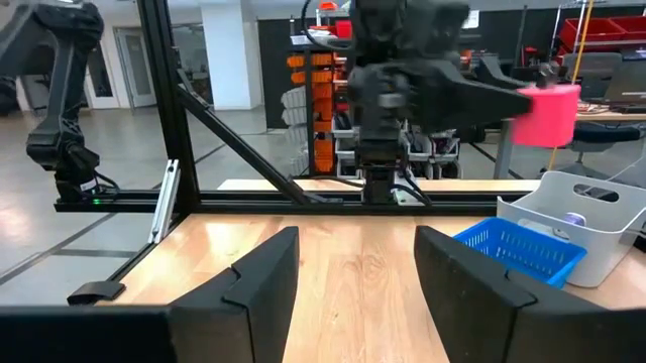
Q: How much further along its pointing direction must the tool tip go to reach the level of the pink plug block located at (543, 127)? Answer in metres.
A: Roughly 0.13 metres ahead of the tips.
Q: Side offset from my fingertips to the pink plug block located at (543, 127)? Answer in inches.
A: 6 inches right to line up with the pink plug block located at (543, 127).
